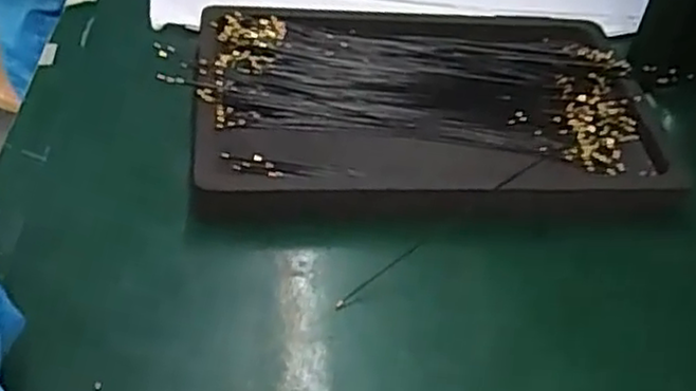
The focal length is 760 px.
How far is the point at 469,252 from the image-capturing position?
347mm

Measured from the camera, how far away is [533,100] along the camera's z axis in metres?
0.42

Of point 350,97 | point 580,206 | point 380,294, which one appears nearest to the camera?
point 380,294

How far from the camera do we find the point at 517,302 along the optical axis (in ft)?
1.10

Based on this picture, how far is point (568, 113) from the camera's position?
1.362 ft

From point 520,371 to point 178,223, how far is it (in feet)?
0.56

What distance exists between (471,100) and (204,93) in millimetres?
144

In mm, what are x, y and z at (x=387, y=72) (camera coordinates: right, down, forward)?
(22, -70, 433)

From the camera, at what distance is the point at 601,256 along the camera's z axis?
360mm

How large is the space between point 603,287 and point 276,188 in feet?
0.52

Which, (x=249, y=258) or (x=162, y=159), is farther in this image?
(x=162, y=159)

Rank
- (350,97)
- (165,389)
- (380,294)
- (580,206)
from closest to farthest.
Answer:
(165,389) < (380,294) < (580,206) < (350,97)

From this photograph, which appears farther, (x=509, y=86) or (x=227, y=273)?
(x=509, y=86)

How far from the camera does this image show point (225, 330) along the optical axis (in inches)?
12.49

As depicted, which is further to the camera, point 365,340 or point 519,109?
point 519,109

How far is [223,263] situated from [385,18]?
20.1cm

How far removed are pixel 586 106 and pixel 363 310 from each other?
0.18 m

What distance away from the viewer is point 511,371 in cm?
31.2

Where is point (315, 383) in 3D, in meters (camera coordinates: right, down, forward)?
(-0.013, 0.075, 0.304)

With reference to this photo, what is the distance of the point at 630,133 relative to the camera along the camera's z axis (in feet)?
1.34

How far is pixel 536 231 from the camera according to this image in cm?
36.1

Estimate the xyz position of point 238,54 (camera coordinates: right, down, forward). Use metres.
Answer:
(-0.061, -0.079, 0.430)

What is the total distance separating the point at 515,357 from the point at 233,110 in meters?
0.19
